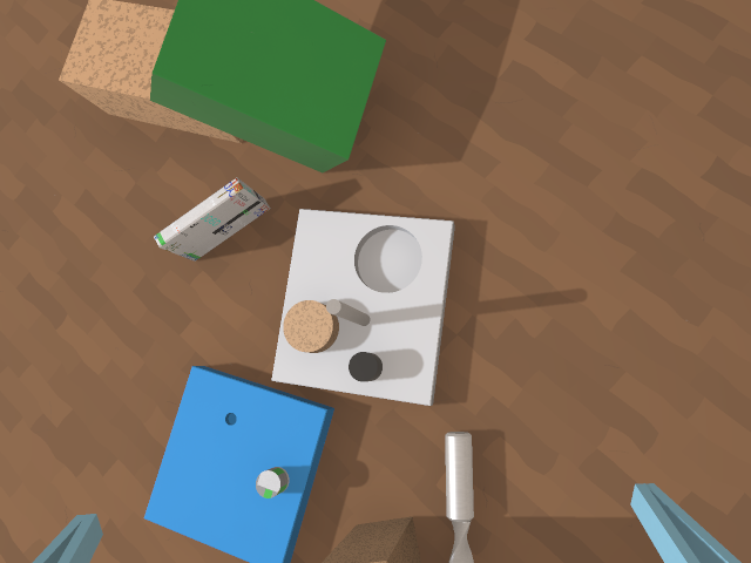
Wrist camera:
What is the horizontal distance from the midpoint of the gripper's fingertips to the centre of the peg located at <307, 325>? Approx. 8.4 centimetres.
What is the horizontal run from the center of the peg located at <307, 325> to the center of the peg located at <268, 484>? Approx. 7.9 centimetres.
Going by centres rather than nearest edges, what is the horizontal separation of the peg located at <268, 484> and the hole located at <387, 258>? Approx. 12.6 centimetres.
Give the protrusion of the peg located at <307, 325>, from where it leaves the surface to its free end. Approx. 1.1 centimetres.
